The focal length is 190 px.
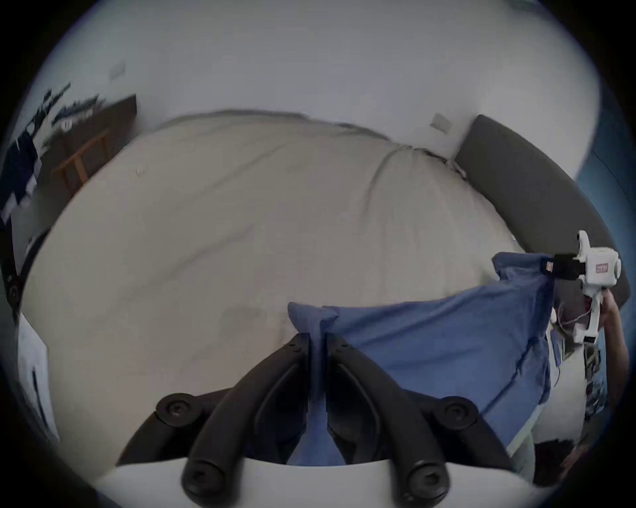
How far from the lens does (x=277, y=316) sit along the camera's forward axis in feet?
0.726

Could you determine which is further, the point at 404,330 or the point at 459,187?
the point at 459,187

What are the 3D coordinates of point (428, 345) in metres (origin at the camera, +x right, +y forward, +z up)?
(0.158, 0.220, -0.130)

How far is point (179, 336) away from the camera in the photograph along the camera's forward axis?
0.173m

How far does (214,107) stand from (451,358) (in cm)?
140.3

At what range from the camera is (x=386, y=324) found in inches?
8.77

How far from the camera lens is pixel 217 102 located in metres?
0.737

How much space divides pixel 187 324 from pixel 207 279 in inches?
2.67

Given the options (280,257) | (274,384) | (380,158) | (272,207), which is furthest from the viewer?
(380,158)

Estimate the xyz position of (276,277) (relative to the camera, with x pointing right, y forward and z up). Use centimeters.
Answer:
(-5.8, 25.4, -3.1)

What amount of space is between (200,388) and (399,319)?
10.32 inches

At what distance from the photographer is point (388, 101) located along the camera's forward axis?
2.697 feet

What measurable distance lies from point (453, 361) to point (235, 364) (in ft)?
0.998

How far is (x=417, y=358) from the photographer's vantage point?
0.681 feet

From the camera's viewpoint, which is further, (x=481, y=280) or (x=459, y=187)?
(x=459, y=187)

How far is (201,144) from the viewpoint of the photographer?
0.471 meters

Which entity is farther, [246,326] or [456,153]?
[456,153]

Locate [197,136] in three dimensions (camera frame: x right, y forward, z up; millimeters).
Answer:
(-449, 515, 441)

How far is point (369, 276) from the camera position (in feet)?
0.942

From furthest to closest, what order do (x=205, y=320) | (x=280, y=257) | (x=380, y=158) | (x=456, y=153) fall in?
(x=456, y=153) > (x=380, y=158) > (x=280, y=257) > (x=205, y=320)

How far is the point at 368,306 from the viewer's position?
9.94 inches

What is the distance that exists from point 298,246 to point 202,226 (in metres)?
0.169

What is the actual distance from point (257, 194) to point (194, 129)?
2.021ft
